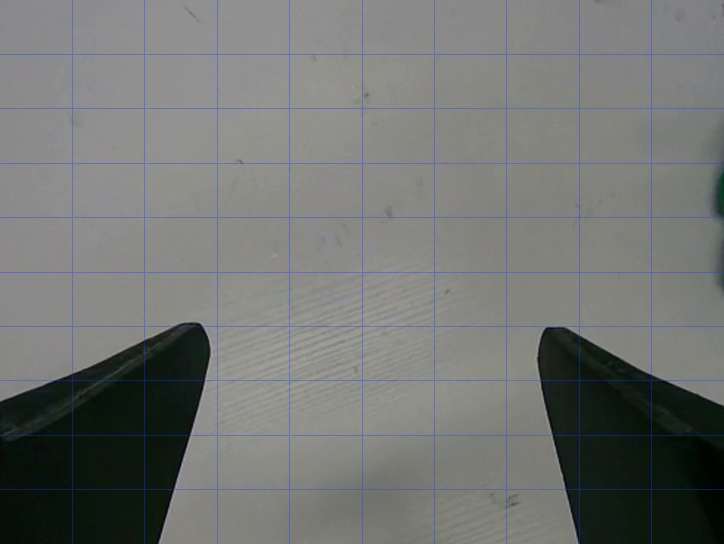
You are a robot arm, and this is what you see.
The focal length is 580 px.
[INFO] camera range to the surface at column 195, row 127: 38.5 cm.
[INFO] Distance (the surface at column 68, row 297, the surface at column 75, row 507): 30.1 cm.
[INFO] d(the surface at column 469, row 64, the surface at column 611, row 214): 14.2 cm.
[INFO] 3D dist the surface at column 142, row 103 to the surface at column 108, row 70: 3.5 cm.
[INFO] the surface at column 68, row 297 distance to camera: 36.1 cm.
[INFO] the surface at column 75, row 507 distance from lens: 9.3 cm.
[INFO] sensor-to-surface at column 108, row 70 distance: 39.4 cm.
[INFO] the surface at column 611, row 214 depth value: 37.2 cm.
